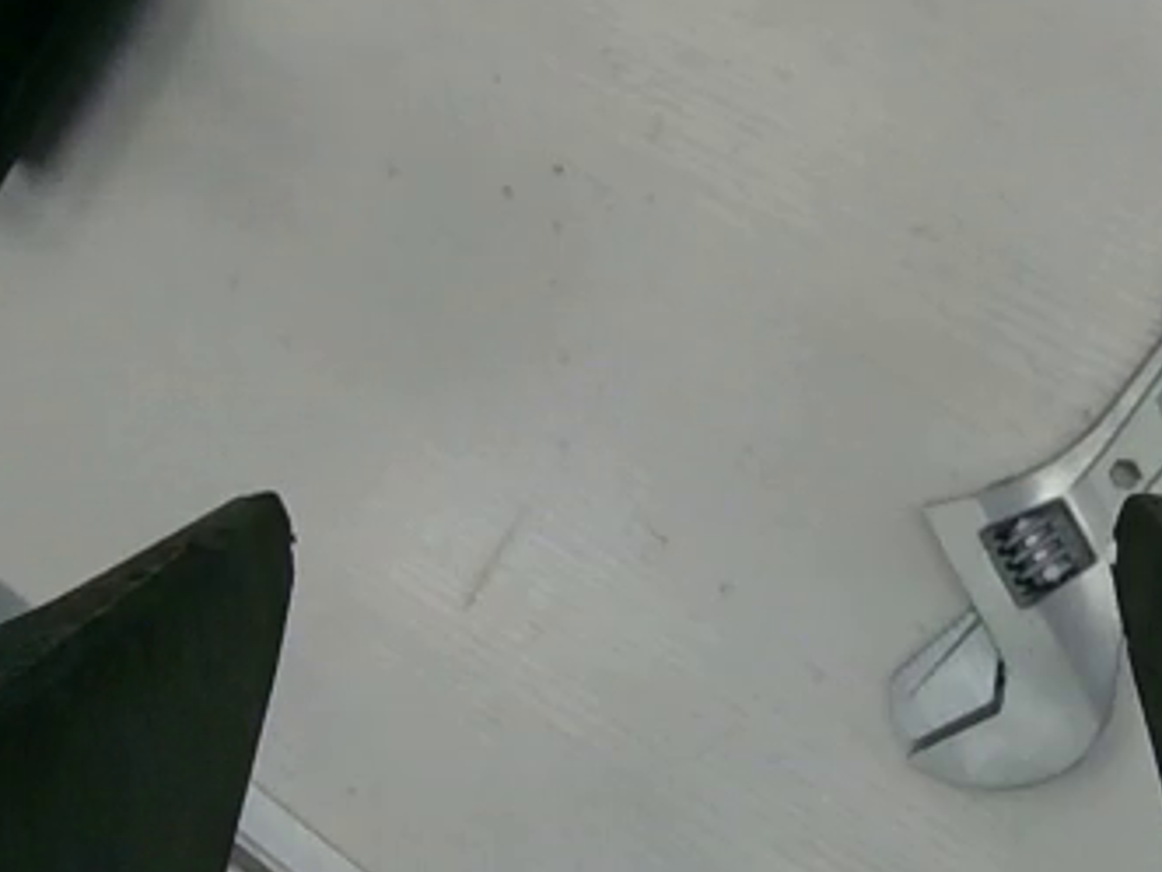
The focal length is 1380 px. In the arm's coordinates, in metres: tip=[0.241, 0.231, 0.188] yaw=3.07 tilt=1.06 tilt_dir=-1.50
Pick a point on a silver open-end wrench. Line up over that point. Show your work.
Silver open-end wrench: at (1002, 698)
Where the gripper would land: (905, 576)
Gap right in the picture ≈ 0.022 m
Gap up in the picture ≈ -0.028 m
Picture right, in the arm's axes = (cos(yaw), sin(yaw)) = (cos(3.07), sin(3.07)) = (-0.997, 0.072)
Picture up, in the arm's axes = (-sin(yaw), cos(yaw)) = (-0.072, -0.997)
Move = gap right × picture right + gap up × picture up = 0.022 × (-0.997, 0.072) + (-0.028) × (-0.072, -0.997) = (-0.020, 0.029) m
New position = tip + move = (0.241, 0.231) + (-0.020, 0.029) = (0.221, 0.260) m
Length of the move = √((-0.020)² + 0.029²) = 0.035 m
Lined up to begin with (within 0.02 m)? 0.035 ≥ 0.02, so no
